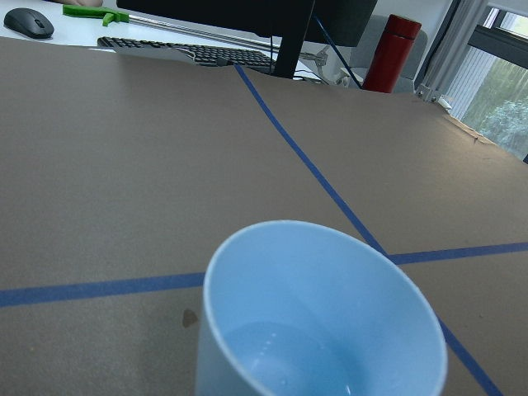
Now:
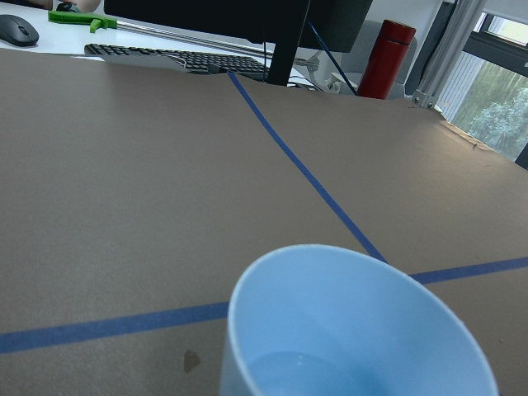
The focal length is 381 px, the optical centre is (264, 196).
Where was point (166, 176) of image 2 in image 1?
[172, 160]
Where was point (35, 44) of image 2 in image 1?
[50, 37]
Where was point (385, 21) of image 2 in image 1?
[391, 16]
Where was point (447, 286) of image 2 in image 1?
[433, 266]
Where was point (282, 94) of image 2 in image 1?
[287, 86]
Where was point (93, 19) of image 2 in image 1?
[106, 13]
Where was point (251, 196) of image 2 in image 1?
[251, 180]
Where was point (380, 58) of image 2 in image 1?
[385, 53]
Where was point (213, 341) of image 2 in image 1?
hidden
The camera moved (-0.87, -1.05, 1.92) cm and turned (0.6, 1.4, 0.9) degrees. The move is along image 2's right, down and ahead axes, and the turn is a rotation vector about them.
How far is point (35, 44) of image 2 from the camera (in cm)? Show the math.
Match in image 1: (50, 37)
Lens distortion: small
With the camera's turn undone = (50, 37) rotated by (-0.6, -1.4, -0.9) degrees = (36, 43)
Parallax in x = 36 - 35 = 1 px, too small to triangulate
Estimated depth ≈ 72.3 cm
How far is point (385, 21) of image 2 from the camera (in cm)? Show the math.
Match in image 1: (391, 16)
Lens distortion: small
With the camera's turn undone = (391, 16) rotated by (-0.6, -1.4, -0.9) degrees = (377, 20)
Parallax in x = 377 - 385 = -8 px, too small to triangulate
Estimated depth ≈ 68.3 cm
